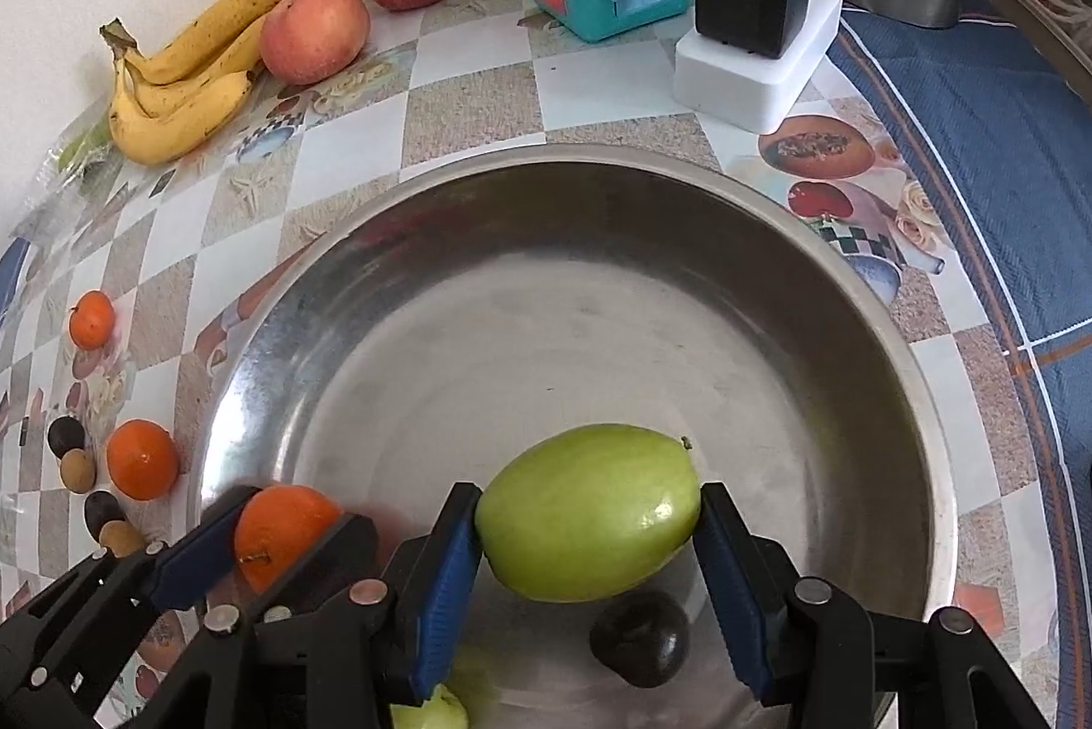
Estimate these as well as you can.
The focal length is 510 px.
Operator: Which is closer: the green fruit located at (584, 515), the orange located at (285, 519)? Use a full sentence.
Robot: Between the green fruit located at (584, 515) and the orange located at (285, 519), the one that comes first in depth is the green fruit.
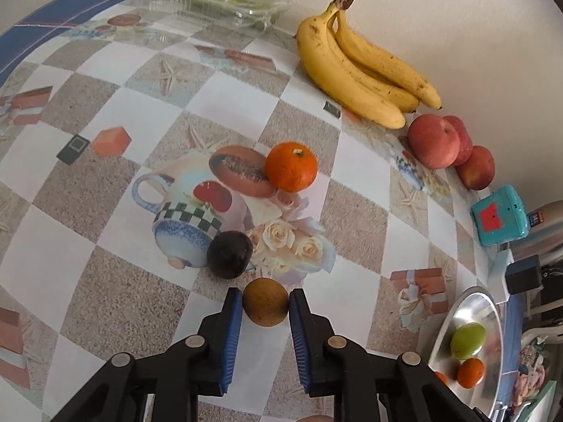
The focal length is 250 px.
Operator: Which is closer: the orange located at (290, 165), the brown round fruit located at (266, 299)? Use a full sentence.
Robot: Between the orange located at (290, 165) and the brown round fruit located at (266, 299), the one that comes first in depth is the brown round fruit.
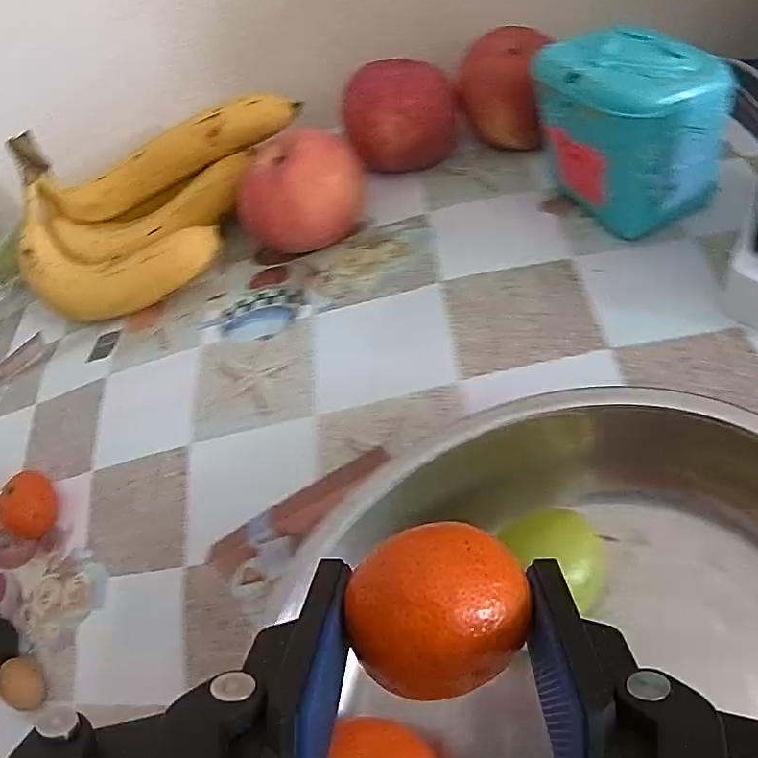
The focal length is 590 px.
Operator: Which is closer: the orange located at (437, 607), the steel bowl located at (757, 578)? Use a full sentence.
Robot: Between the orange located at (437, 607) and the steel bowl located at (757, 578), the one that comes first in depth is the orange.
